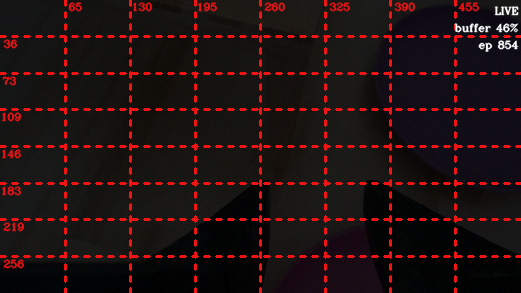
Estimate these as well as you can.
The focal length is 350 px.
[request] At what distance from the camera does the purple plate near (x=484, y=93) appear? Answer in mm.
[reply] Depth: 321 millimetres.
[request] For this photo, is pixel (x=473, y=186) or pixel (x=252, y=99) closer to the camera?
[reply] It looks like pixel (x=473, y=186) is nearer.
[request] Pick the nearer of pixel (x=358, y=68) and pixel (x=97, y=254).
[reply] Pixel (x=97, y=254) is closer.
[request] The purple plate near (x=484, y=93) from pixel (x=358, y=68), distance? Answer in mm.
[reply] It comes to 125 millimetres.
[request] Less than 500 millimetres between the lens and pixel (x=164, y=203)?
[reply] yes
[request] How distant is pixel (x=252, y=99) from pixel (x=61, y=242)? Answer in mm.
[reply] Roughly 191 millimetres.
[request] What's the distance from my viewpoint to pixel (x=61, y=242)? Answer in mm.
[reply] I'd say 280 millimetres.
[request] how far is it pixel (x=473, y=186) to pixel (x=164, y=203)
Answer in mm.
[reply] Roughly 249 millimetres in a straight line.
